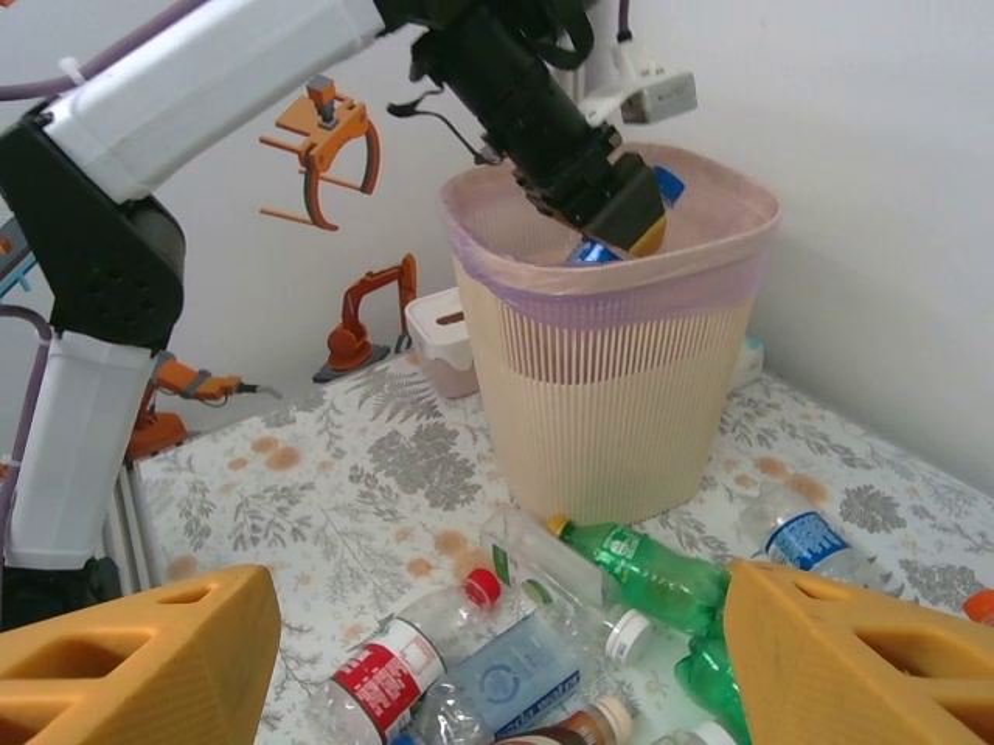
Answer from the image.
**Question:** The bin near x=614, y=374 sideways from the fingers: how far?
**Answer:** 8.8 centimetres right

**Question:** how far do the fingers have to go forward to get to the bin
**Answer:** around 35.0 centimetres

